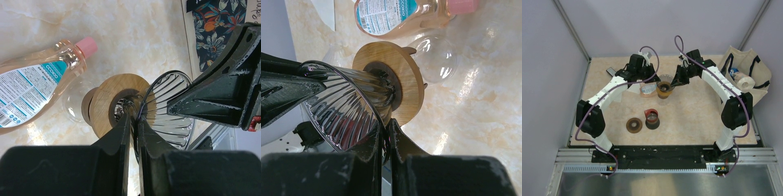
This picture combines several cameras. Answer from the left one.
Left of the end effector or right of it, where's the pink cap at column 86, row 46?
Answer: left
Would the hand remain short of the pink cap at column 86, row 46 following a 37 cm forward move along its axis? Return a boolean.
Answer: False
